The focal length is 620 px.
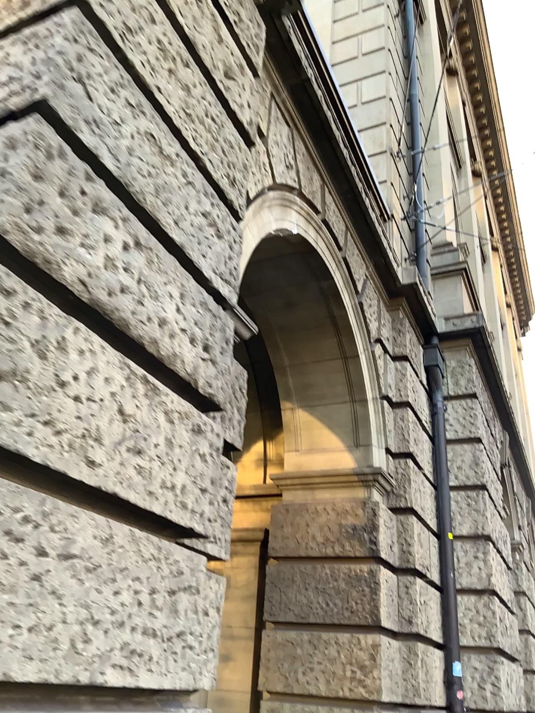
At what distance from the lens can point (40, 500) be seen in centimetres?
162

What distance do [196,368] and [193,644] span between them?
3.24 ft

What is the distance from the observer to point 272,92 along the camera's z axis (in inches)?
168

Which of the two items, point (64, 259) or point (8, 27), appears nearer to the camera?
point (64, 259)

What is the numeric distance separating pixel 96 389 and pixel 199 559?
0.87m

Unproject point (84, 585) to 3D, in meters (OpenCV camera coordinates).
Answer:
(-0.50, 0.63, 1.72)

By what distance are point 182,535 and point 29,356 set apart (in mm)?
1048

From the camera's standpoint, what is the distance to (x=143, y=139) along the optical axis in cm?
231

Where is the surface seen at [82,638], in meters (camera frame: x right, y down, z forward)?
(-0.50, 0.76, 1.68)

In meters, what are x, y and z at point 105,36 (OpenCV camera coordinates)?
(-0.57, -1.13, 2.21)

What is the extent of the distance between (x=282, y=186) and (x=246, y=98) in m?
0.89

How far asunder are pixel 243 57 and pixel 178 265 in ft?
5.43

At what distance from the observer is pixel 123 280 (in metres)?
2.04

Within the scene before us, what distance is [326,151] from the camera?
4905 millimetres

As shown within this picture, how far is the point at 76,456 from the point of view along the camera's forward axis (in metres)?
1.77

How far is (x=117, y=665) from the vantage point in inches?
70.6

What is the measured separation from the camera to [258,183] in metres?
3.72

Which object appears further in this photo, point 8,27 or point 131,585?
point 8,27

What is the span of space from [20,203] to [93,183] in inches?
13.9

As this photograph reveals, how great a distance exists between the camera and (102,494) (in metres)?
1.91
